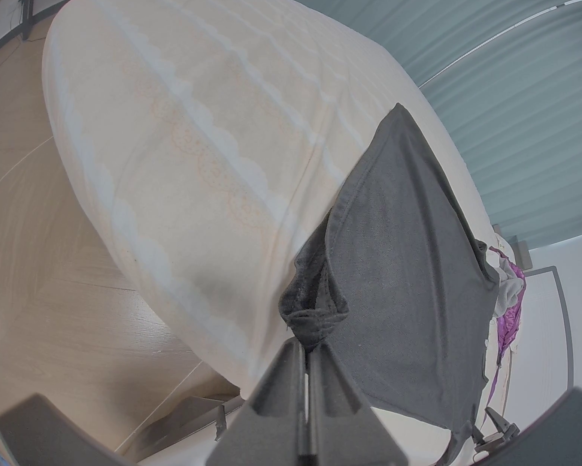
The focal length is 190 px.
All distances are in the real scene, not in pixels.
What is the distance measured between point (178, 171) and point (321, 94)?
0.182 metres

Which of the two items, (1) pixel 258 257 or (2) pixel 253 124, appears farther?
(2) pixel 253 124

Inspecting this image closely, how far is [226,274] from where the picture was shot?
0.329ft

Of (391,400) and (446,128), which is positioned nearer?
(391,400)

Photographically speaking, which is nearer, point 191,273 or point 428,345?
point 191,273

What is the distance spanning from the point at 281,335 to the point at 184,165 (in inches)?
4.40

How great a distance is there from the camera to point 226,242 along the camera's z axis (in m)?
0.104

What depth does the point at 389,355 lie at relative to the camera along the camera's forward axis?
5.36 inches

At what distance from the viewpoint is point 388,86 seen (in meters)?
0.390

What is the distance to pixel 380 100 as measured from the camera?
11.70 inches

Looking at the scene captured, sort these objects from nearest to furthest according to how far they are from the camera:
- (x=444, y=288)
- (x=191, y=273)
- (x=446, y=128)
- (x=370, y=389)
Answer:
(x=191, y=273) < (x=370, y=389) < (x=444, y=288) < (x=446, y=128)

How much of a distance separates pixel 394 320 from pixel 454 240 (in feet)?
0.744

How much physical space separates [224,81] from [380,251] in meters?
0.194

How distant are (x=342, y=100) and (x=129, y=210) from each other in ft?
0.813

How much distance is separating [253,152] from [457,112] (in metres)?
1.695

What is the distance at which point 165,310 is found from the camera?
0.095m

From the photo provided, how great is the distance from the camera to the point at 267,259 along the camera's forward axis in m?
0.112

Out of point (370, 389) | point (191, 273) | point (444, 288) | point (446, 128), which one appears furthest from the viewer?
point (446, 128)

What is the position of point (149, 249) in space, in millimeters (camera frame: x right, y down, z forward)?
(-73, 8, 89)

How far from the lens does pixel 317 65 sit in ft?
0.717

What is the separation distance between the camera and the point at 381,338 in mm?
138

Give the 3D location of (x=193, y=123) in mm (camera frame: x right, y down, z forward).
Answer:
(-63, -70, 109)

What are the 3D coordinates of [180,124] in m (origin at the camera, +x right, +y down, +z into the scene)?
(-0.070, -0.067, 0.105)
